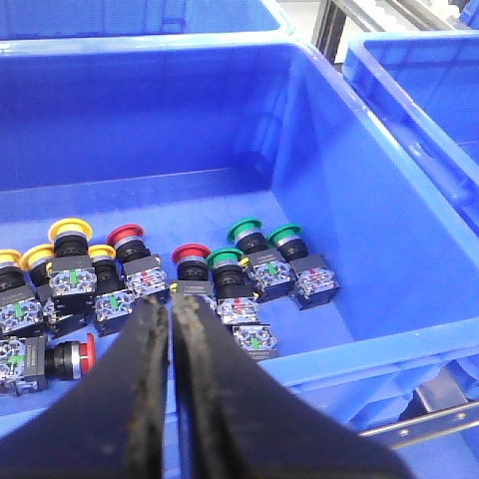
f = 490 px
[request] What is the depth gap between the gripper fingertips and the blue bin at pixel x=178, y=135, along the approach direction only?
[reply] Roughly 42 cm
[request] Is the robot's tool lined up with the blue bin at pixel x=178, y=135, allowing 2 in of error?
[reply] Yes
